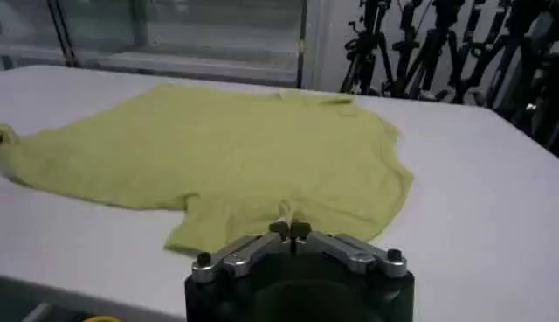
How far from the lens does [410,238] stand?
0.310m

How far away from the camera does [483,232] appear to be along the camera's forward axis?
0.330 m

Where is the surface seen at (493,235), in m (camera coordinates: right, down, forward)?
(0.240, 0.078, 0.325)

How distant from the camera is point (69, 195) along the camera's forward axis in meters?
0.318

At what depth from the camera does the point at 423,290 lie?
0.833 ft

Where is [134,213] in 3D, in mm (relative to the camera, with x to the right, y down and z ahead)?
(-158, 50, 306)

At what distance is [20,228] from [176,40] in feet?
4.101

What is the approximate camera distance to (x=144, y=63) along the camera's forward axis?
1019mm

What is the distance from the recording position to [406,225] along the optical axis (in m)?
0.328

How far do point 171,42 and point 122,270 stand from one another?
1313 millimetres

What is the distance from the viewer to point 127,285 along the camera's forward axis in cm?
23.6

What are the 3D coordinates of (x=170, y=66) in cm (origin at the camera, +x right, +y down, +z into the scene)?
(-39.3, -35.1, 100.7)

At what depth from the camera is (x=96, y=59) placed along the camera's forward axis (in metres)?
1.020

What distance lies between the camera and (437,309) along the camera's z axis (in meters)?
0.239
